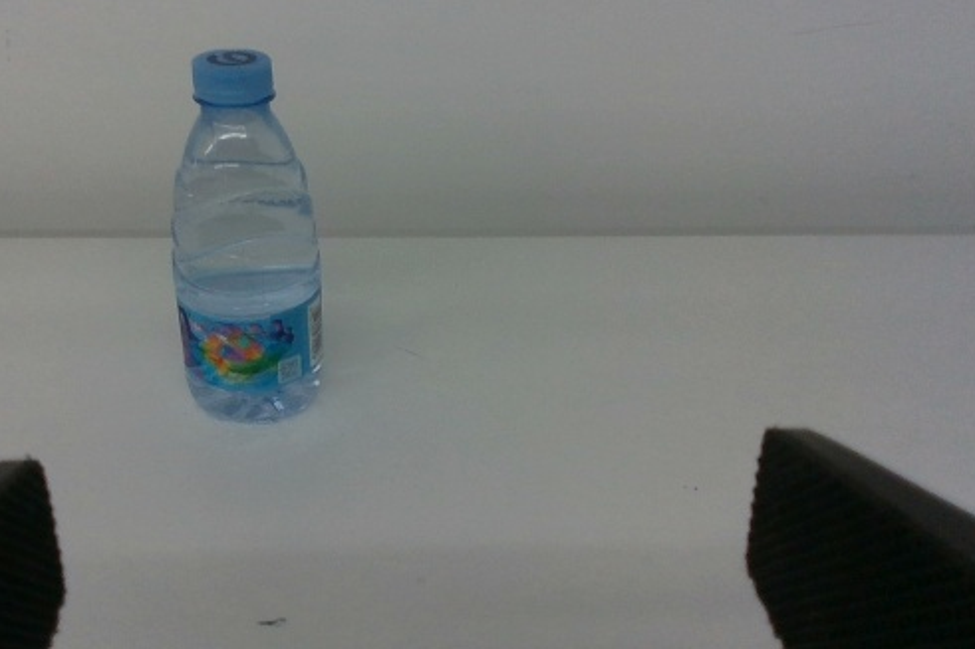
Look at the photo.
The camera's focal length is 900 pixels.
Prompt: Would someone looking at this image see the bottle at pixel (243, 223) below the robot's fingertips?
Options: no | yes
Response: no

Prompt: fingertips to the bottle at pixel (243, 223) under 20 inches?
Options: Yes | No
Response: Yes

